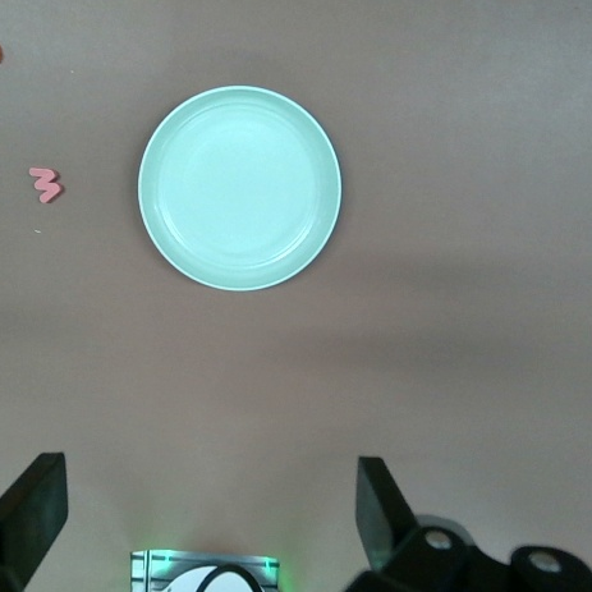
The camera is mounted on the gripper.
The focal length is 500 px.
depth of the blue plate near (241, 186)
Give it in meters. 0.501
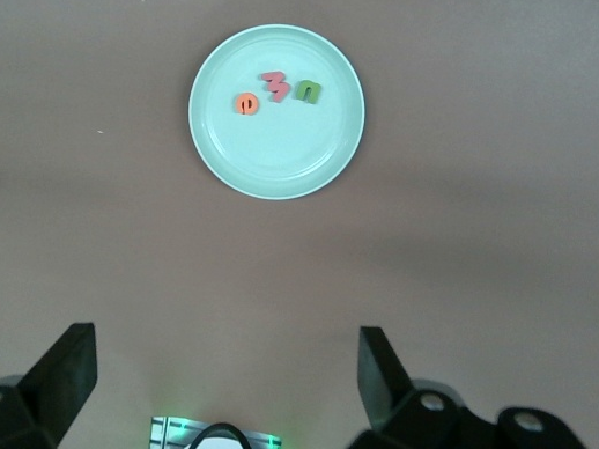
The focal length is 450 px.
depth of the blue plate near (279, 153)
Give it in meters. 0.537
